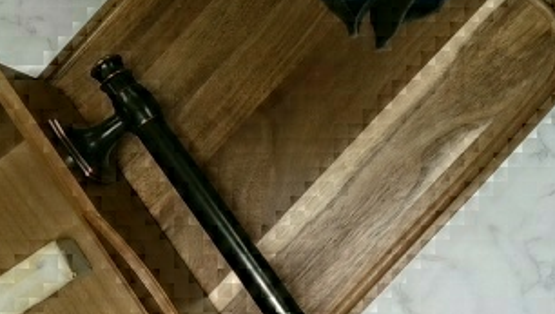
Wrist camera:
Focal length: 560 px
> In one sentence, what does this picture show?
It shows a dark metal bar with a flared end mount resting on a striped wooden surface above a white marbled counter.
> How far into the scene is the point located at (378,146), counting from the camera? Use cm. Return JSON.
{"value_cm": 43.1}
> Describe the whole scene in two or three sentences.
A dark metal bar with a round flared mount at one end, which looks like a towel bar, lies across a brown wooden board or tray with a lighter stripe. Another wooden item with a pale block-like piece on it is at the lower left, and a dark object pokes in at the top edge. The surface underneath is white with grey marbling.
> Between the spot at pixel (176,39) and the point located at (378,146), how far is it? Use cm. Return JSON.
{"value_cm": 18.4}
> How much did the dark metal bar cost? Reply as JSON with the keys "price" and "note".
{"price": null, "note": "The photo doesn't show what the bar cost, so I can't tell."}
